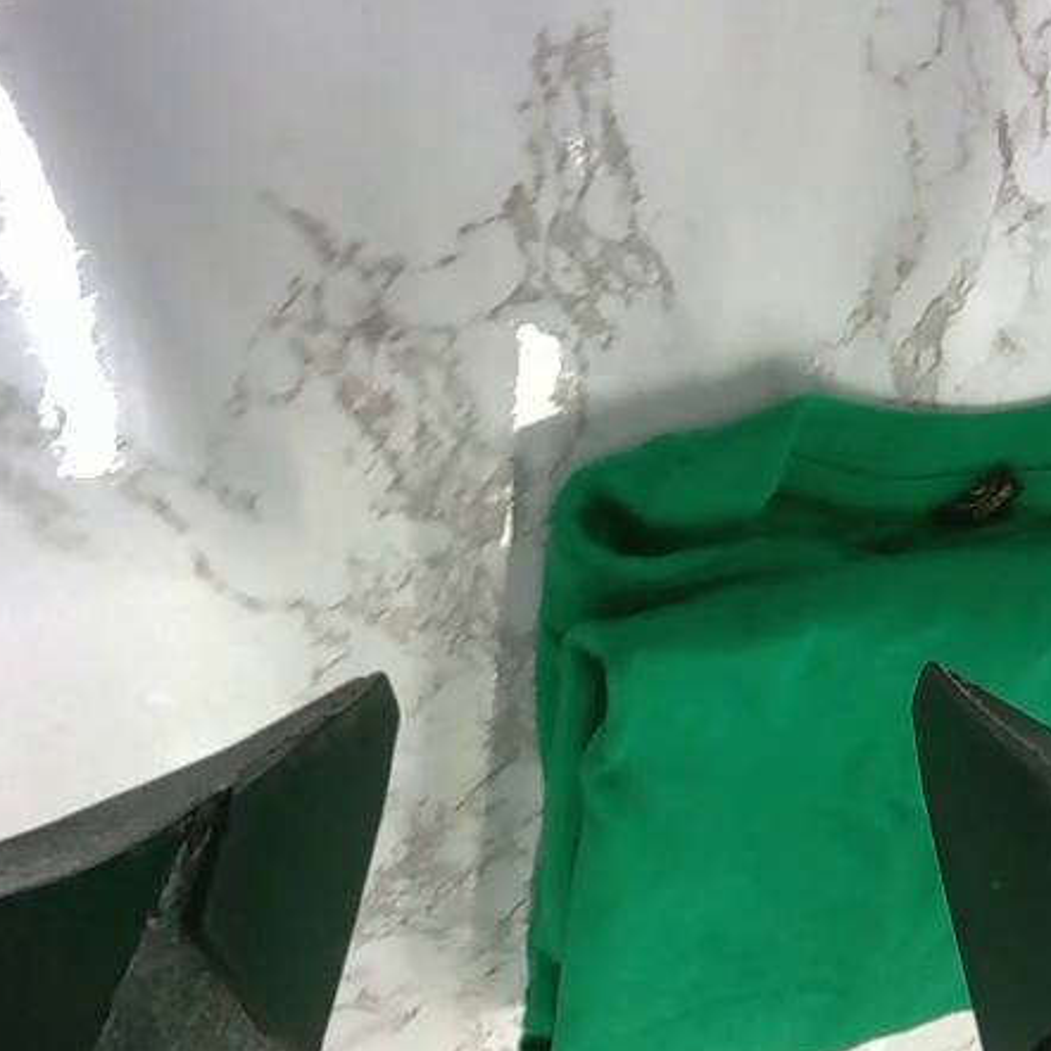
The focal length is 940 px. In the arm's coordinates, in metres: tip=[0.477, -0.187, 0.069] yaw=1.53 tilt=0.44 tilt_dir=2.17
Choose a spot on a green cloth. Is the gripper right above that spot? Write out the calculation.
Green cloth: at (759, 576)
Spot straight below the gripper: (591, 576)
Offset right in the image ≈ 0.033 m
Offset up in the image ≈ -0.007 m
Image right, in the arm's axes = (cos(yaw), sin(yaw)) = (cos(1.53), sin(1.53)) = (0.041, 0.999)
Image up, in the arm's axes = (-sin(yaw), cos(yaw)) = (-0.999, 0.041)
Move = offset right × image right + offset up × image up = 0.033 × (0.041, 0.999) + (-0.007) × (-0.999, 0.041) = (0.008, 0.033) m
New position = tip + move = (0.477, -0.187) + (0.008, 0.033) = (0.485, -0.154) m
Length of the move = √(0.008² + 0.033²) = 0.034 m
Lined up (within 0.02 m)? 0.034 ≥ 0.02, so no
